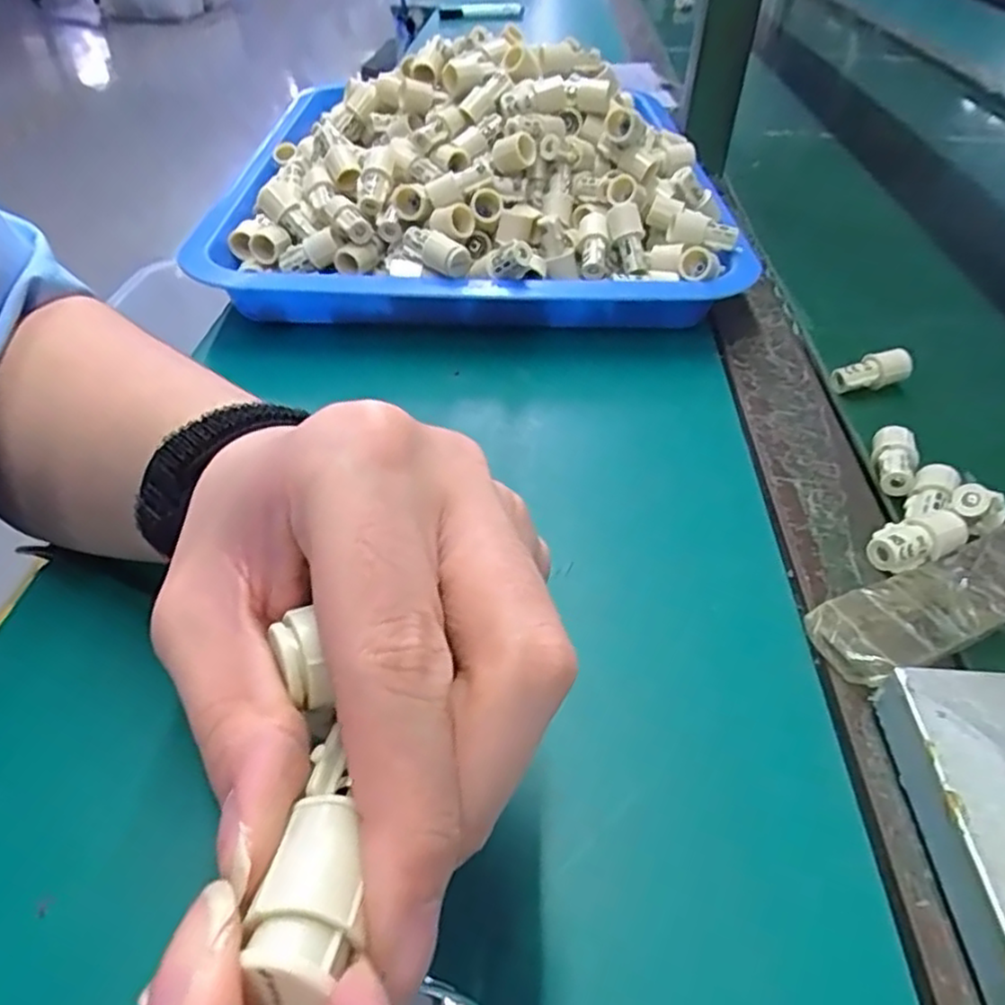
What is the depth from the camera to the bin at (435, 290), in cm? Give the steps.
Edge pixels: (178, 249), (755, 253)
Real span across the view ≈ 40.7 cm
Span in the image = √((755 - 178)² + (253 - 249)²) = 577 px
Focal length ≈ 700 px
Distance = focal length · real span / span in the image = 700 · 40.7 / 577 = 49.4 cm
